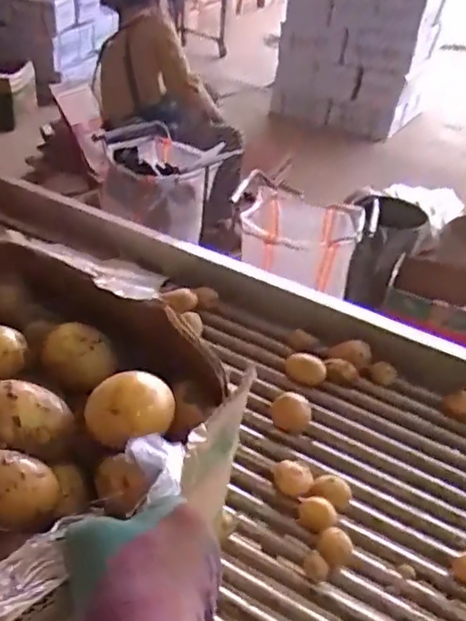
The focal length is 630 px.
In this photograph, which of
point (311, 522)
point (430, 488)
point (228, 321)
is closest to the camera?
point (311, 522)

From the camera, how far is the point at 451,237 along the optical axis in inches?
104.81

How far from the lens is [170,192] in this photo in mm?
1783

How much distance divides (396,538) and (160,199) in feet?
4.214

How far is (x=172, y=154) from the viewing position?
188.4cm

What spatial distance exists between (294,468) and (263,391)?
162 millimetres

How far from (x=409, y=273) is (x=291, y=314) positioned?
164.4cm

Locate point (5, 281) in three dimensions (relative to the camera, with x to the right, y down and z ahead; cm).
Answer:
(-19.3, -2.4, 53.0)

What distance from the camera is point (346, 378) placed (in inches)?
34.48

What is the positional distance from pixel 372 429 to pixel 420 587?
0.750ft

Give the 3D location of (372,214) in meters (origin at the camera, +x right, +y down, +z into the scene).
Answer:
(0.320, -0.207, 1.652)

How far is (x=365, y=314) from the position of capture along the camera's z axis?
957mm

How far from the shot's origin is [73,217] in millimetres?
1107

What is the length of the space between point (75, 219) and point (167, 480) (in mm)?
851

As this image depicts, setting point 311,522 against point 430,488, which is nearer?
point 311,522

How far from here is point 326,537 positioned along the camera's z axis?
64.1 centimetres

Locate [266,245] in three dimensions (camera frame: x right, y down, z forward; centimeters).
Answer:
(7.3, -14.4, 165.1)

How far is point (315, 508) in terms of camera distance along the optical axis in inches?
25.84

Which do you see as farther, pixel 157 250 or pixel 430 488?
pixel 157 250

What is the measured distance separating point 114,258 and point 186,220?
2.607 feet

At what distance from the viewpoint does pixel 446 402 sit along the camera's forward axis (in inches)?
34.04

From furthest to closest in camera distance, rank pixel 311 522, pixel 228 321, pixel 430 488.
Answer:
1. pixel 228 321
2. pixel 430 488
3. pixel 311 522
